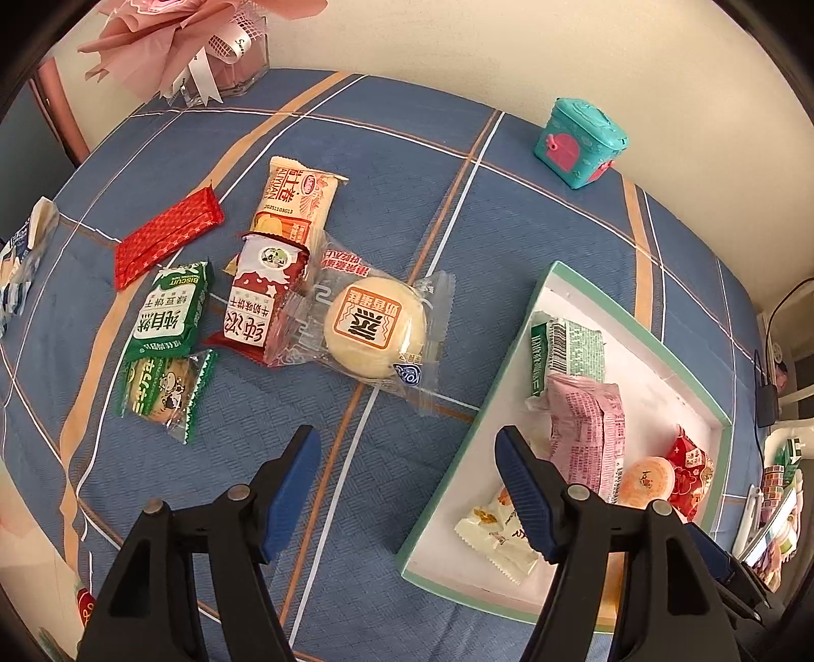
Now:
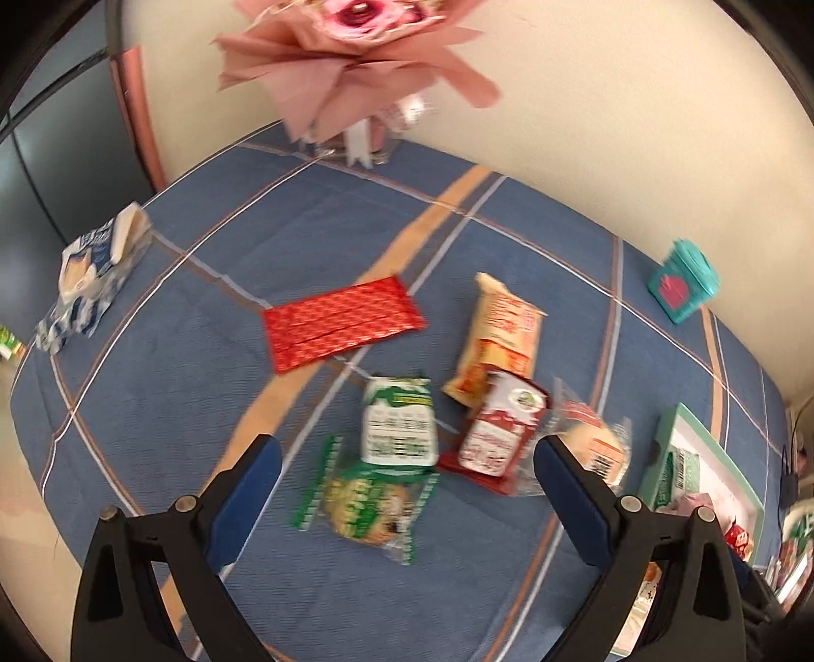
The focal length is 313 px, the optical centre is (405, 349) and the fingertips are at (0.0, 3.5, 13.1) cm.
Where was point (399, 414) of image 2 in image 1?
[167, 294]
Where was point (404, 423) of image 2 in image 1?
[168, 301]
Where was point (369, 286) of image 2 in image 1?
[188, 200]
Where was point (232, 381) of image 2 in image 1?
[94, 308]
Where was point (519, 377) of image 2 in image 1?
[276, 237]
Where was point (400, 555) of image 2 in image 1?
[182, 434]
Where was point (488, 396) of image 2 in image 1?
[239, 262]
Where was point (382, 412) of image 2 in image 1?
[155, 295]
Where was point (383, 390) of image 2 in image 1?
[163, 278]
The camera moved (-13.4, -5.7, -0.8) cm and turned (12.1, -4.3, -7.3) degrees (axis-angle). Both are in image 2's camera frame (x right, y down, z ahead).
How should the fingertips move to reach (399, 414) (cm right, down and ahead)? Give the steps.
In image 1: (167, 294)
Lens distortion: too large to triangulate
Depth by eye ≈ 18.1 cm
Right of the camera = (x − centre x) × depth / focal length = (399 − 405) × 18.1 / 313 = -0.3 cm
Down from the camera = (y − centre y) × depth / focal length = (414 − 349) × 18.1 / 313 = 3.8 cm
Offset = (right, down, depth) − fingertips = (-0.3, 3.8, 18.1) − (0.0, 3.5, 13.1) = (-0.3, 0.3, 5.0) cm
Between the fingers? no
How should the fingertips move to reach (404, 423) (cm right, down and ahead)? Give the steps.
In image 1: (168, 301)
Lens distortion: too large to triangulate
Depth by eye ≈ 17.7 cm
Right of the camera = (x − centre x) × depth / focal length = (404 − 405) × 17.7 / 313 = -0.1 cm
Down from the camera = (y − centre y) × depth / focal length = (423 − 349) × 17.7 / 313 = 4.2 cm
Offset = (right, down, depth) − fingertips = (-0.1, 4.2, 17.7) − (0.0, 3.5, 13.1) = (-0.1, 0.7, 4.6) cm
Between the fingers? no
